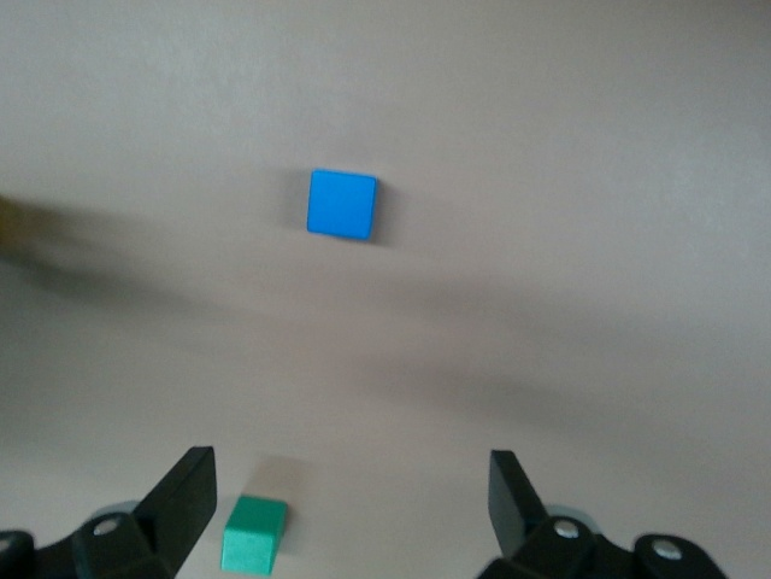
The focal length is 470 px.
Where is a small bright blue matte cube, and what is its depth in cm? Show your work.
Pixel: (341, 199)
Edge pixels: (309, 200), (373, 208)
Apparent size = sqrt((373 - 309)^2 + (208 - 200)^2) = 64 px
True size ≈ 5.0 cm
Depth = focal length * true size / apparent size = 470 * 5.0 / 64 = 36.7 cm
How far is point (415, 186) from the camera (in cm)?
40.5
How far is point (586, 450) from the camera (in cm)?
46.5
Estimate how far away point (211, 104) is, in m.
0.390
